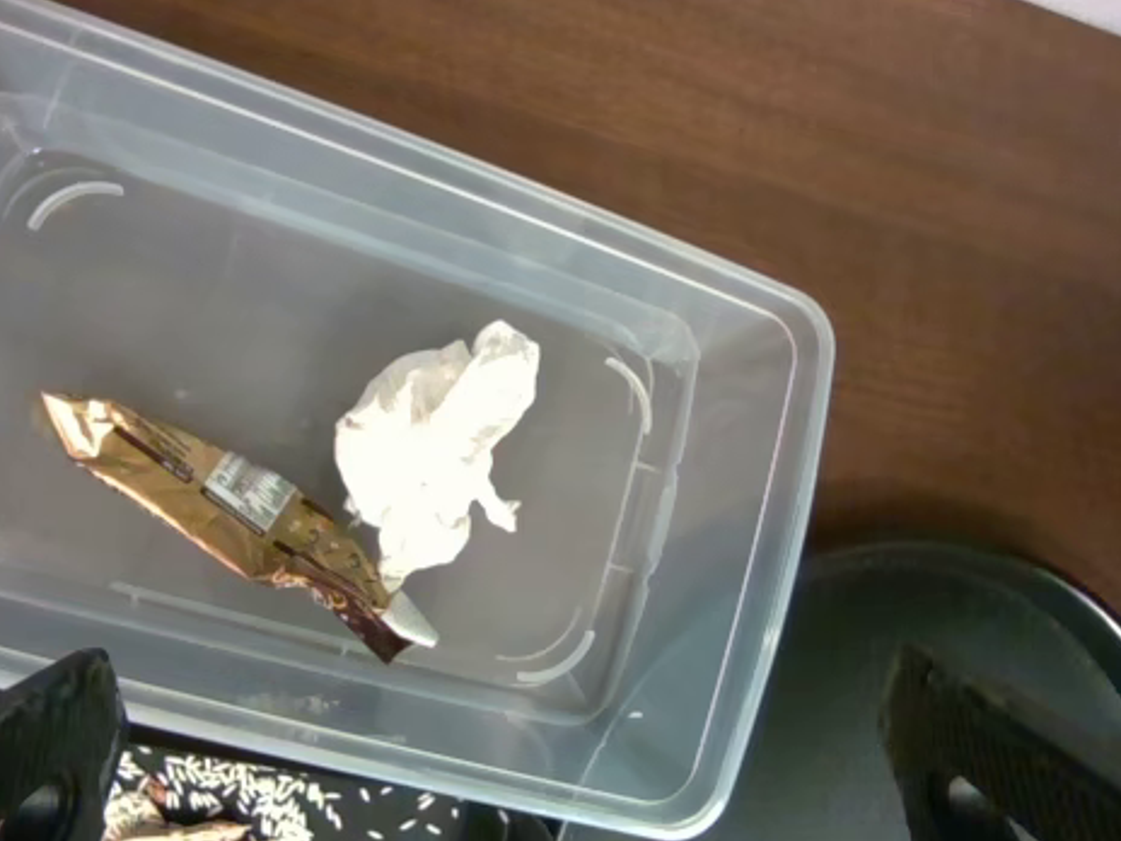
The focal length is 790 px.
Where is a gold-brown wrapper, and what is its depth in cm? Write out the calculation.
Position in the image: (225, 501)
Edges: (44, 396), (390, 603)
Apparent size = √((390 - 44)² + (603 - 396)²) = 403 px
Real size ≈ 14.5 cm
Distance = focal length · real size / apparent size = 790 · 14.5 / 403 = 28.4 cm
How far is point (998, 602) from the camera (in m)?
0.396
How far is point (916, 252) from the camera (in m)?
0.409
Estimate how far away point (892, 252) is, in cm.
40.6
